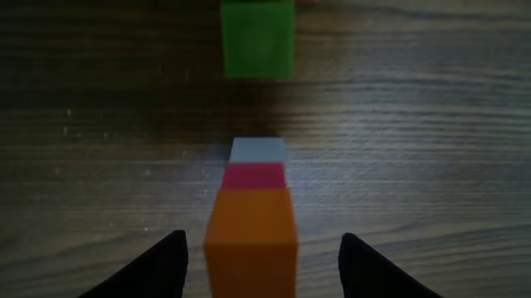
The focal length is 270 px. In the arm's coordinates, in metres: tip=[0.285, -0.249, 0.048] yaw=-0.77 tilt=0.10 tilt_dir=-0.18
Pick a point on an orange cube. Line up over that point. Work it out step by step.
Orange cube: pixel (251, 235)
Spot straight below the gripper: (260, 248)
Offset right in the image ≈ -0.003 m
Offset up in the image ≈ 0.018 m
Image right, in the arm's axes = (cos(yaw), sin(yaw)) = (cos(-0.77), sin(-0.77)) = (0.718, -0.696)
Image up, in the arm's axes = (-sin(yaw), cos(yaw)) = (0.696, 0.718)
Move = offset right × image right + offset up × image up = -0.003 × (0.718, -0.696) + 0.018 × (0.696, 0.718) = (0.010, 0.015) m
Goal = tip + move = (0.285, -0.249) + (0.010, 0.015) = (0.295, -0.234) m
Length of the move = √(0.010² + 0.015²) = 0.018 m
Already lined up (within 0.02 m)? 0.018 < 0.02, so yes
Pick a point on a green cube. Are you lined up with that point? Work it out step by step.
Green cube: pixel (259, 23)
Spot straight below the gripper: (260, 248)
Offset right in the image ≈ 0.002 m
Offset up in the image ≈ 0.074 m
Image right, in the arm's axes = (cos(yaw), sin(yaw)) = (cos(-0.77), sin(-0.77)) = (0.718, -0.696)
Image up, in the arm's axes = (-sin(yaw), cos(yaw)) = (0.696, 0.718)
Move = offset right × image right + offset up × image up = 0.002 × (0.718, -0.696) + 0.074 × (0.696, 0.718) = (0.053, 0.052) m
Goal = tip + move = (0.285, -0.249) + (0.053, 0.052) = (0.338, -0.197) m
Length of the move = √(0.053² + 0.052²) = 0.074 m
Lined up (within 0.02 m)? 0.074 ≥ 0.02, so no
